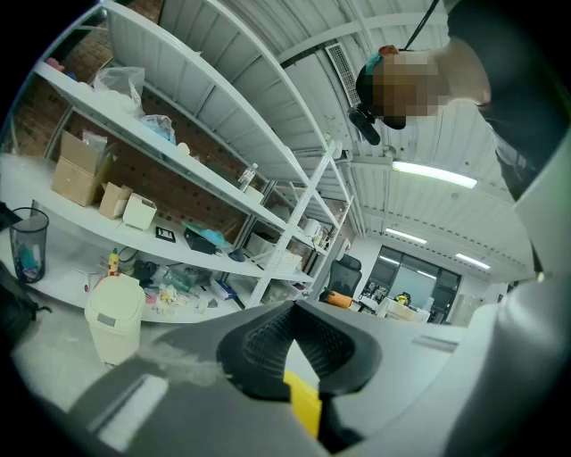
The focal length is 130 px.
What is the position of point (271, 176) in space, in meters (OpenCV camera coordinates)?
(-0.178, -0.559, 1.301)

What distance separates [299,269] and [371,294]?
4.378 m

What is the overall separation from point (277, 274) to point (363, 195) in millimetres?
3091

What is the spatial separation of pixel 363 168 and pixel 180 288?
315.2 cm

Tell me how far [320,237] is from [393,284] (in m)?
4.520

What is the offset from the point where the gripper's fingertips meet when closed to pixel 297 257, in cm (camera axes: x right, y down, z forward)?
(7.5, 20.9, 122.3)

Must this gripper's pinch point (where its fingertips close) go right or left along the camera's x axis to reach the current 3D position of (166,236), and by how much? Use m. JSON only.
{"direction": "left", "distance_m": 0.643}

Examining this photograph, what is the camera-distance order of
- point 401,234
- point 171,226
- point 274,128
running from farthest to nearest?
point 401,234 > point 274,128 > point 171,226

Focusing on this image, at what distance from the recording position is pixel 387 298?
2050 mm

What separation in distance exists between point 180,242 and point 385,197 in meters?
3.621

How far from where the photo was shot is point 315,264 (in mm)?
2166

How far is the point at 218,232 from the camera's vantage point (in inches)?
32.71

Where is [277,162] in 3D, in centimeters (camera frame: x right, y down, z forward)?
(-8.9, -54.5, 98.5)

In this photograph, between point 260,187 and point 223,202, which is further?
point 260,187

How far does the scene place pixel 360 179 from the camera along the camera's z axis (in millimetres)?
2653

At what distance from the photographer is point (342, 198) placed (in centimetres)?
185.7

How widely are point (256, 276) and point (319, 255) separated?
143.0 centimetres

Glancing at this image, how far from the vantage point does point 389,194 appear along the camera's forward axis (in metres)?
2.481

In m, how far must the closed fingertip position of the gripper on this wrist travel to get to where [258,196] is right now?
0.769

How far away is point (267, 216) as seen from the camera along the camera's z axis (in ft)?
2.866

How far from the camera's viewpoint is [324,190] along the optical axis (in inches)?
75.34

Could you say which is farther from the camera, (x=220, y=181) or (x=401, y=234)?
(x=401, y=234)

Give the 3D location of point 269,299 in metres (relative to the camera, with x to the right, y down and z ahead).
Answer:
(-0.199, 0.700, 1.290)

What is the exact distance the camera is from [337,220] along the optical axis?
6.110ft

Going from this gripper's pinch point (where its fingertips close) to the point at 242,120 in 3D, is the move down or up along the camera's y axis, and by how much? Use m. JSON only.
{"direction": "up", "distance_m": 0.732}

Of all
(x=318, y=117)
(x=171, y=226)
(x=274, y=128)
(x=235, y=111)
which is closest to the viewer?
(x=235, y=111)
